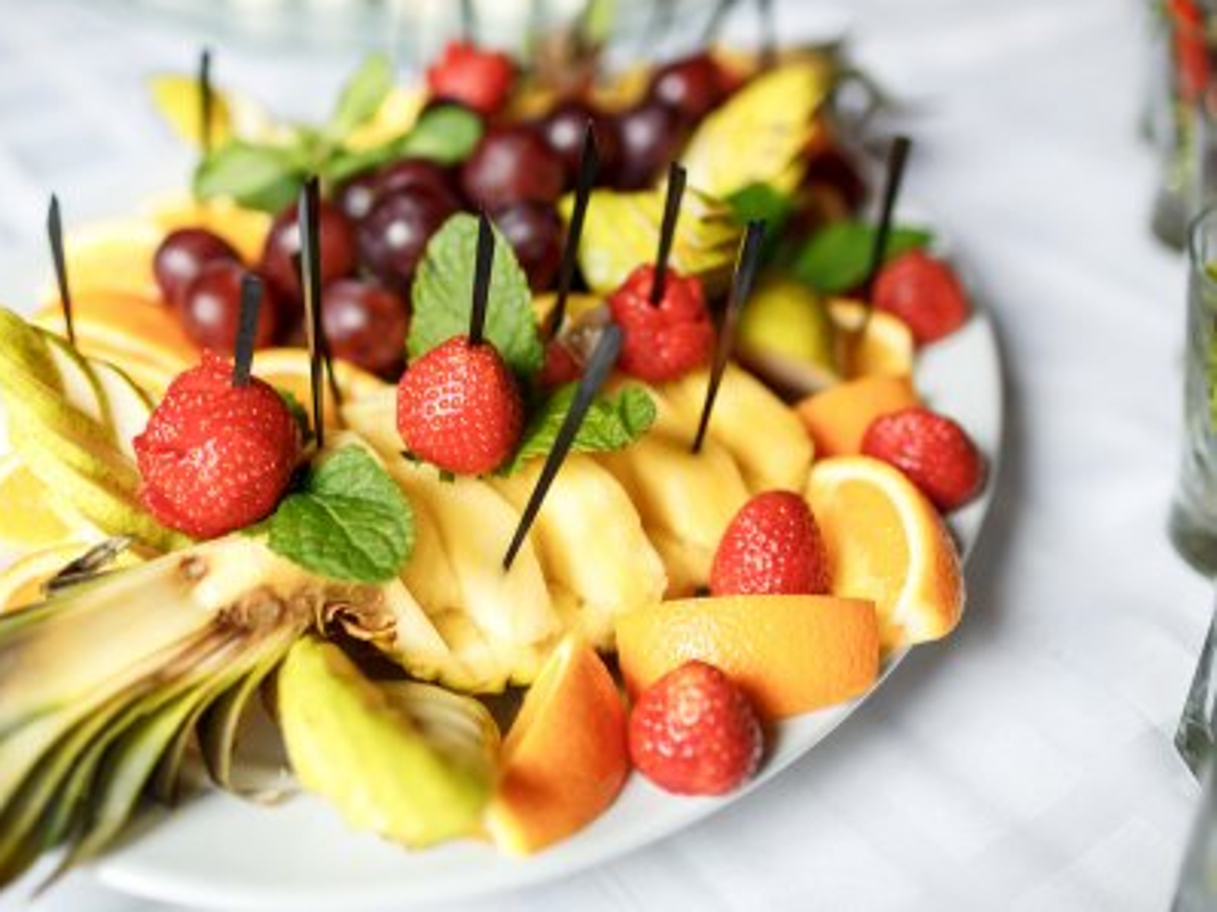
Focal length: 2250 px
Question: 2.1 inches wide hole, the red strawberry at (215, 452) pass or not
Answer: Yes.

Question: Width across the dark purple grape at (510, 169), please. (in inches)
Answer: The span of the dark purple grape at (510, 169) from edge to edge is 0.9 inches.

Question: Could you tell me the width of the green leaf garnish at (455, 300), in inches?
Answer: In reality, the green leaf garnish at (455, 300) is 1.5 inches wide.

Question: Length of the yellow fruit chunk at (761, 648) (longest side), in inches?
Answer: Measured end to end, the yellow fruit chunk at (761, 648) is approximately 2.4 inches.

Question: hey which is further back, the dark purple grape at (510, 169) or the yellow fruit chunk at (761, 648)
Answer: Of the two, the dark purple grape at (510, 169) and the yellow fruit chunk at (761, 648), the farther is the dark purple grape.

